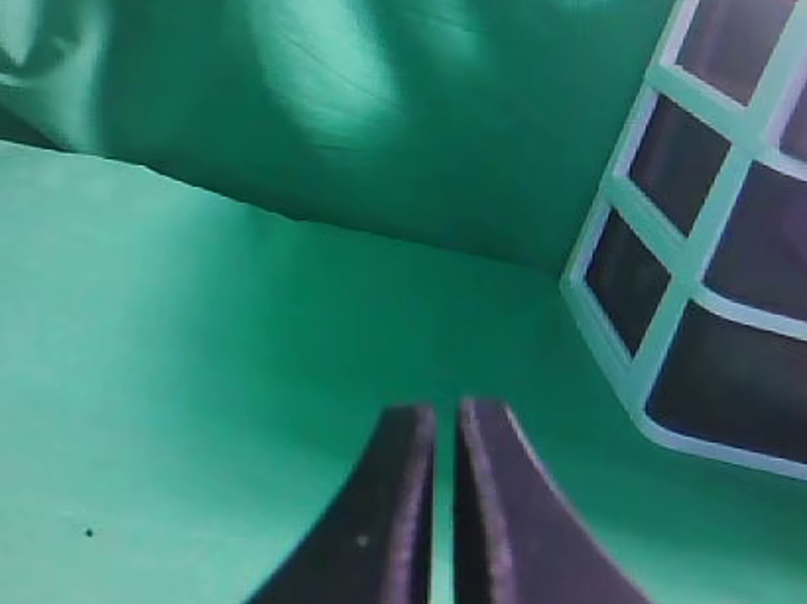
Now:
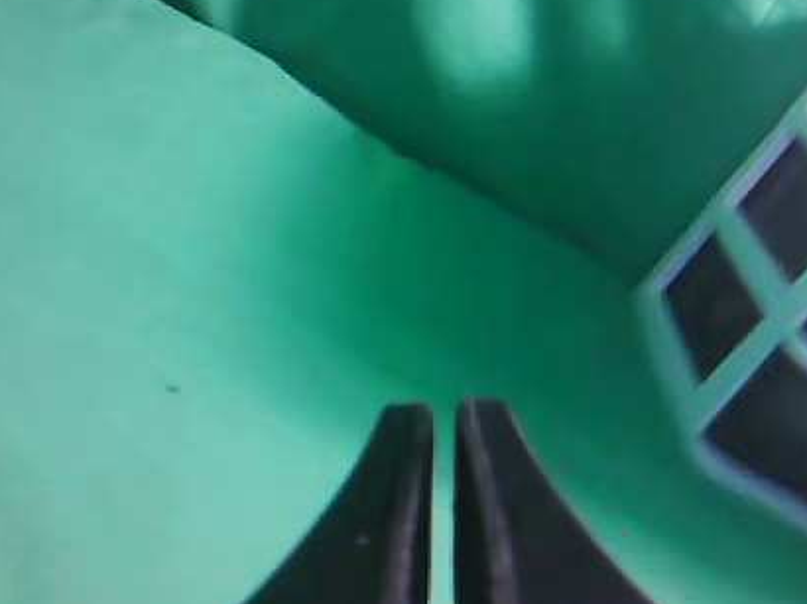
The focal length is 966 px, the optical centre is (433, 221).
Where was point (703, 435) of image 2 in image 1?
[647, 407]
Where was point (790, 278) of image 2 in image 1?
[684, 233]
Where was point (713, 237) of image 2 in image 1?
[613, 211]
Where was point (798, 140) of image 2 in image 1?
[663, 96]
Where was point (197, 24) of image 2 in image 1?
[59, 154]
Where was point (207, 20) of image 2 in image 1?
[69, 148]
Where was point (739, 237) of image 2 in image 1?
[634, 205]
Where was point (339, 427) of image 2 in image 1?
[276, 522]
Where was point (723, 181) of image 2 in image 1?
[609, 155]
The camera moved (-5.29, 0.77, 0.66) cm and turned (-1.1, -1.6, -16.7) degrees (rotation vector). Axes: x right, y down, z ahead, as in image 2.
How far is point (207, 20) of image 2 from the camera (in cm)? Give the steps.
Match in image 1: (69, 148)
Lens distortion: small
With the camera's turn undone = (69, 148) rotated by (1.1, 1.6, 16.7) degrees = (137, 33)
Disparity in x = 137 − 207 = -70 px
Pixels from centre = 137 − 433 = -296 px
Depth = (focal length × move right − pixels from centre × move ahead) / disparity = (966 × (-5.29) − (-296) × 0.66) / (-70) = (-5110.14 − (-195.36)) / (-70) = -4914.78 / (-70) = 70.2 cm
